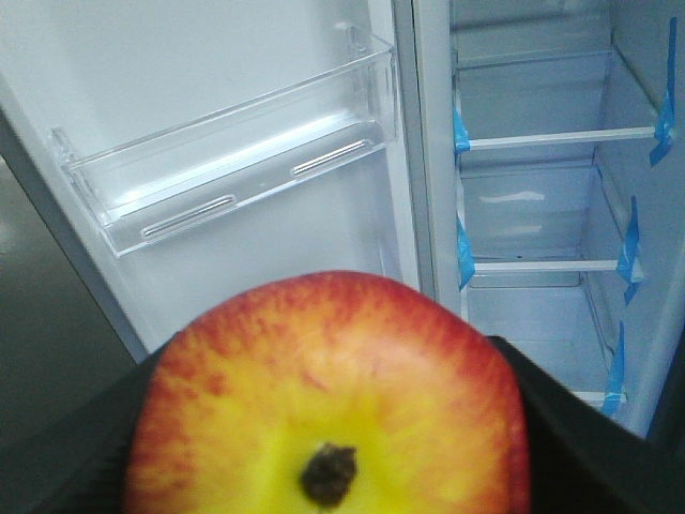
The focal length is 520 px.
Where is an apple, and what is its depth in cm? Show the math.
Location: (326, 375)
Endpoints: (148, 392), (518, 392)
Apparent span = 518 - 148 = 370 px
Physical span ~ 6.1 cm
Distance from the camera = focal length * physical span / apparent span = 520 * 6.1 / 370 = 8.6 cm
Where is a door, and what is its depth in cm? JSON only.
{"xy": [215, 64], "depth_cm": 44.2}
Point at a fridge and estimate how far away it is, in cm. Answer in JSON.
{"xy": [535, 214], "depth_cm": 121.4}
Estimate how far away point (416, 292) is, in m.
0.10
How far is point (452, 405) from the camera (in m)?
0.08
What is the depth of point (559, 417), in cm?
8.3
